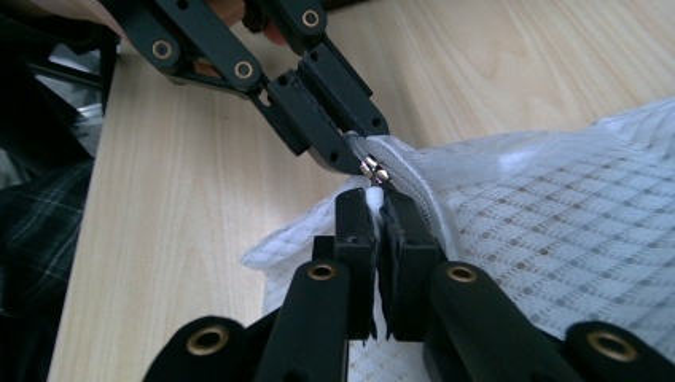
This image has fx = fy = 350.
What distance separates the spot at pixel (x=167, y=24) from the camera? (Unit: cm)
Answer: 10.3 centimetres
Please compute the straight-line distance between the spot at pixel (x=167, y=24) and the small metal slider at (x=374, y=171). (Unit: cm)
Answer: 7.6 centimetres
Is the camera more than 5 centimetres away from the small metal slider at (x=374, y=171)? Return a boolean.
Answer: true
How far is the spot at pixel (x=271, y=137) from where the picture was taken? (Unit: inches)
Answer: 7.6 inches
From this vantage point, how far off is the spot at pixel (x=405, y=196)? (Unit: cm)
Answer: 9.1 centimetres
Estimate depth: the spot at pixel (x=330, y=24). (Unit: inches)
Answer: 9.0 inches
